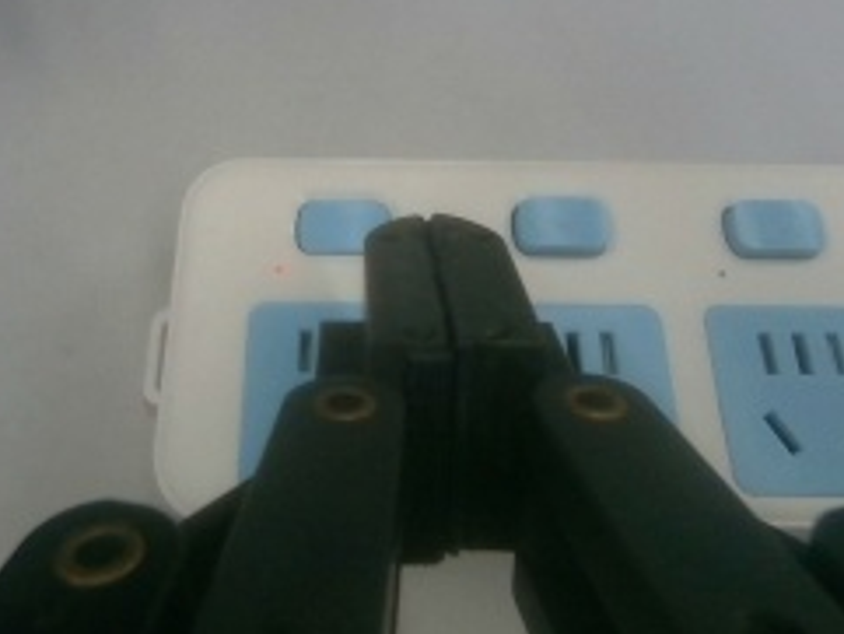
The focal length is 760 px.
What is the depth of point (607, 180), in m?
0.153
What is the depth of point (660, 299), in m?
0.142
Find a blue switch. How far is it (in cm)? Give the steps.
Position in the image: (772, 225)
Edges: (723, 229), (821, 229)
Size in pixels = 821 − 723 = 98 px
Actual size ≈ 1.9 cm
Depth = focal length × actual size / size in pixels = 760 × 1.9 / 98 = 14.7 cm
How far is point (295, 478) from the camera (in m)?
0.063
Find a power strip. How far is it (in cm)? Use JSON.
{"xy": [807, 299], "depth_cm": 14.3}
